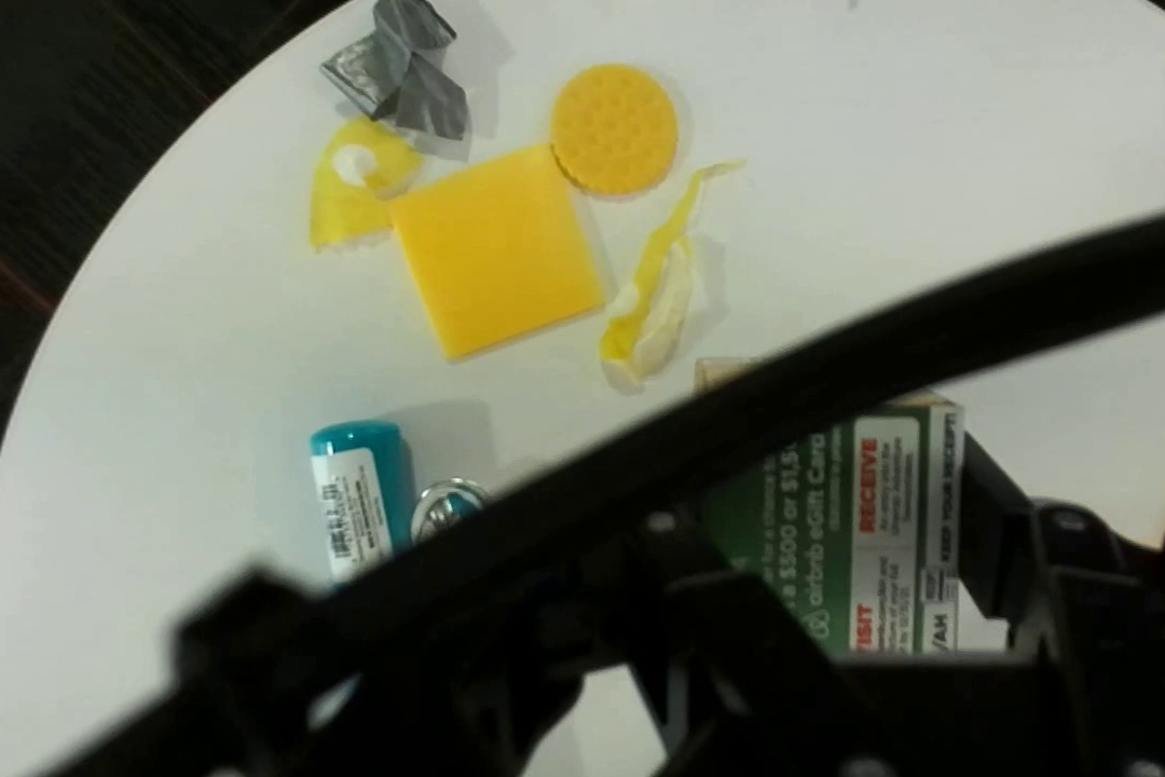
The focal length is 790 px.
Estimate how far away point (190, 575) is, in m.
0.304
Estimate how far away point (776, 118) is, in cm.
30.1
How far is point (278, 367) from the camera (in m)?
0.300
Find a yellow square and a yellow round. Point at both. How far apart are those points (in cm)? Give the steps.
Yellow square: at (499, 254), depth ≈ 29.6 cm
Yellow round: at (615, 130), depth ≈ 29.6 cm
Offset across the image ≈ 6.3 cm
Depth offset = 29.6 − 29.6 = 0.0 cm
Total distance = √(offset across the image² + depth offset²) = √(6.3² + 0.0²) = 6.3 cm
